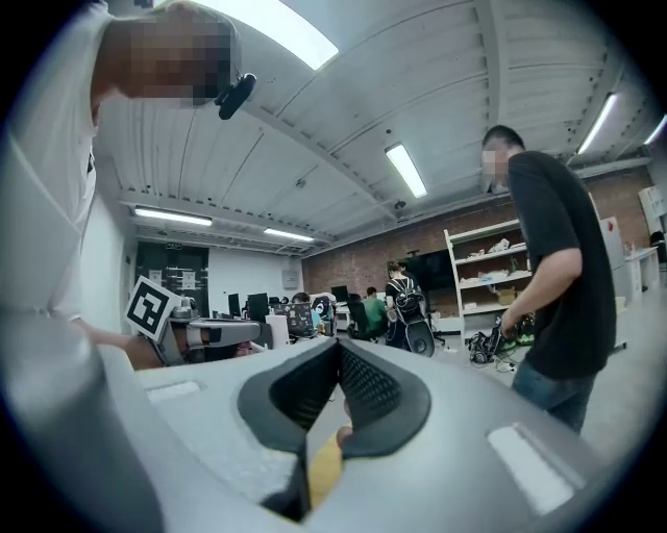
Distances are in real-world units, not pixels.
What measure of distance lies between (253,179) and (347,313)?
3260 millimetres

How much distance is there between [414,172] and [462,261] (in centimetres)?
166.6

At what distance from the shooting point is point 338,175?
6.181 feet

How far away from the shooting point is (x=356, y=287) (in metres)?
4.138

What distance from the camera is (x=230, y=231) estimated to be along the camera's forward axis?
10.220 ft

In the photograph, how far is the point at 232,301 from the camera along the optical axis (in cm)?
229.7

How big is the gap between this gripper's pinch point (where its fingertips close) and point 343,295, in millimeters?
3976

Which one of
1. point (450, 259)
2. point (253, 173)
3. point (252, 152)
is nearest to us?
point (252, 152)

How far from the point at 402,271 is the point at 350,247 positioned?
2.496m

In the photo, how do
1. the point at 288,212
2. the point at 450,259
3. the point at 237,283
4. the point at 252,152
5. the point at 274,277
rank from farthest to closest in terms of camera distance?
the point at 274,277 → the point at 237,283 → the point at 288,212 → the point at 450,259 → the point at 252,152

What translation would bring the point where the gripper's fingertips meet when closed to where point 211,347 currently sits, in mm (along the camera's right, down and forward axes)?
(-164, 63, 55)

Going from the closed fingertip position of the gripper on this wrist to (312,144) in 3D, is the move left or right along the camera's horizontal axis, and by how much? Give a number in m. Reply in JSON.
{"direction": "left", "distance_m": 0.275}

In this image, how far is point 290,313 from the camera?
1408 millimetres

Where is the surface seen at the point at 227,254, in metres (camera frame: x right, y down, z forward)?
(-2.952, -0.178, 3.714)

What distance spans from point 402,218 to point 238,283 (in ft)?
14.747

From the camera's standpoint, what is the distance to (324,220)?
3.643 metres

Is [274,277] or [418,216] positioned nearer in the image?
[418,216]

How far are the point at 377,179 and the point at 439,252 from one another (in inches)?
67.35

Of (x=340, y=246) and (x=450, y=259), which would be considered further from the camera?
(x=340, y=246)

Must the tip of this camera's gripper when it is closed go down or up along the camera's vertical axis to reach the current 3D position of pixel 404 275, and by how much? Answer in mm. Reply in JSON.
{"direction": "down", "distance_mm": 135}

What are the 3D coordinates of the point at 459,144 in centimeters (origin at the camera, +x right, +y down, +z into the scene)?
(165.6, -160.0, 151.8)

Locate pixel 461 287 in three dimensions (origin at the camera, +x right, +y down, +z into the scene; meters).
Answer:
(2.044, 0.443, 2.193)

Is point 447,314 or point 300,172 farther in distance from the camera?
point 447,314

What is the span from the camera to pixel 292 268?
17.305ft

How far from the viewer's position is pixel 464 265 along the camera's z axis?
8.365 feet

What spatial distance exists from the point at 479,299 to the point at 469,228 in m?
1.407

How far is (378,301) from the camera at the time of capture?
2.829 metres
